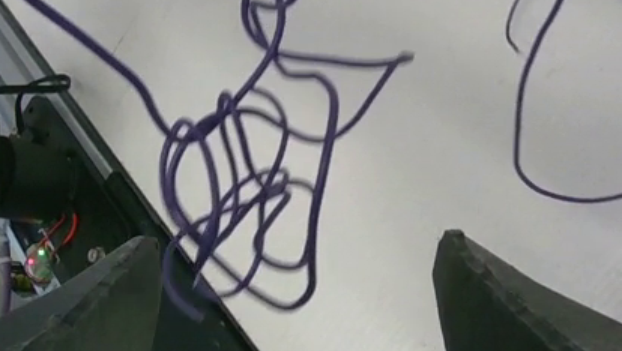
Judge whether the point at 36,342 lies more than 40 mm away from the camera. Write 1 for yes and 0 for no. 1
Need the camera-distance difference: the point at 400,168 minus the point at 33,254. -148 mm.
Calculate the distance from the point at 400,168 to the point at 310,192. 61 mm.
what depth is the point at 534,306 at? 98 mm.
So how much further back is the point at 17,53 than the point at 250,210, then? 201 mm.
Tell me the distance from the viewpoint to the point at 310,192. 396 mm.
